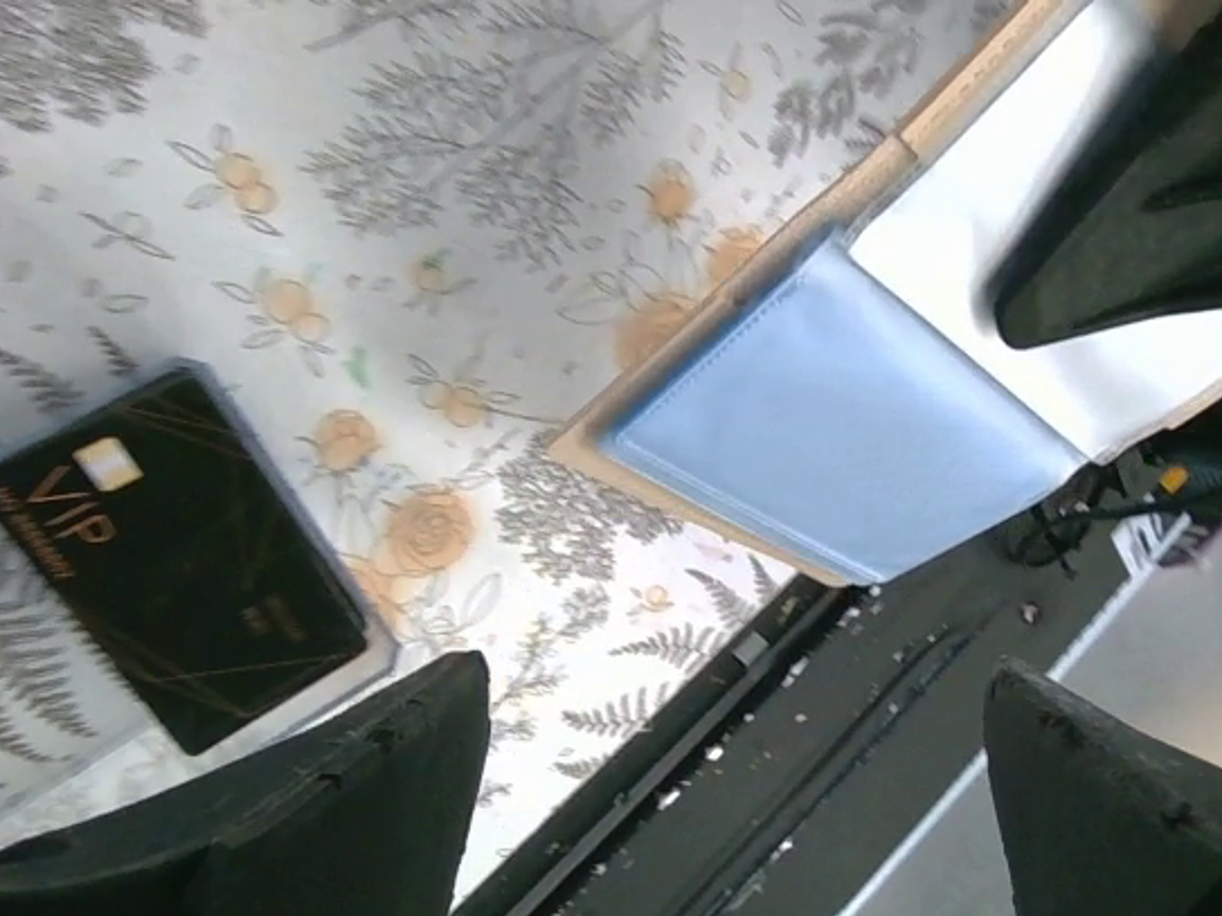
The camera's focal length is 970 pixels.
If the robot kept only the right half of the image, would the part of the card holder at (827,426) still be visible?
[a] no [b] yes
[b]
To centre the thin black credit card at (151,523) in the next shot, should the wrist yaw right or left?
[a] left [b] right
[a]
